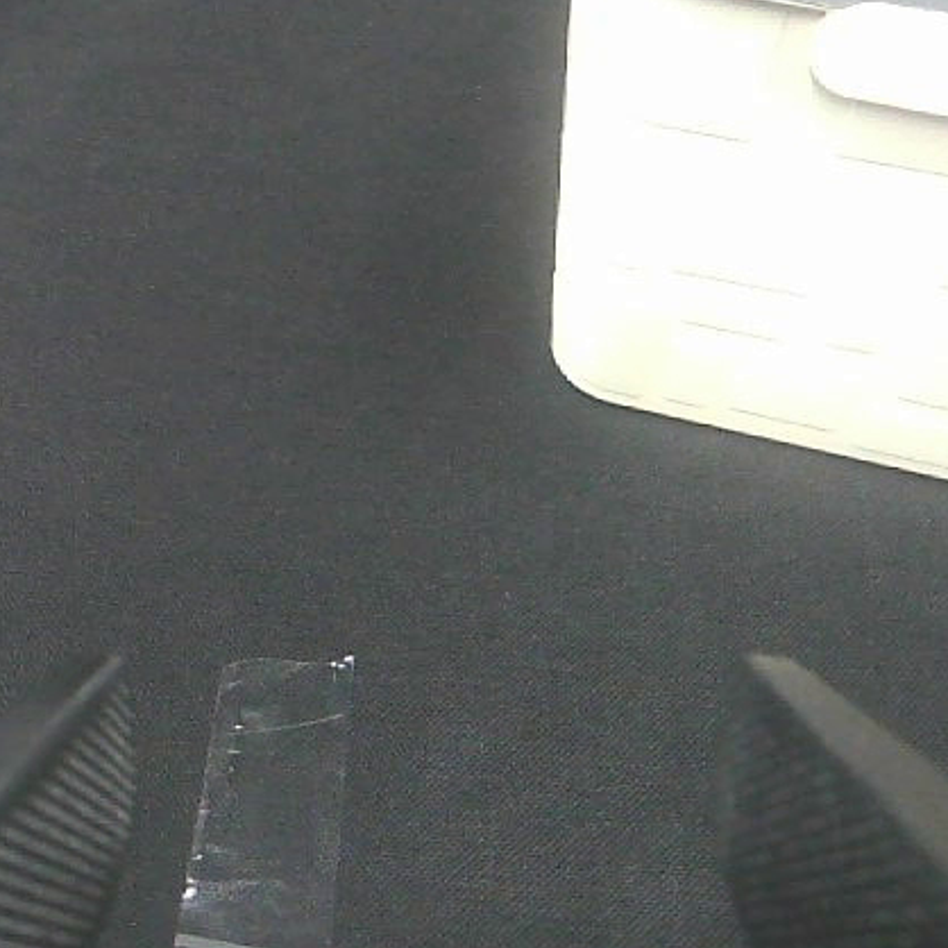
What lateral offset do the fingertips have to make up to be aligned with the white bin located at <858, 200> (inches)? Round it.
right 5

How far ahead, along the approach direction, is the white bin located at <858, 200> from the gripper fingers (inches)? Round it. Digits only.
9

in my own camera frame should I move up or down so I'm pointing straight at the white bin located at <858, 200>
up

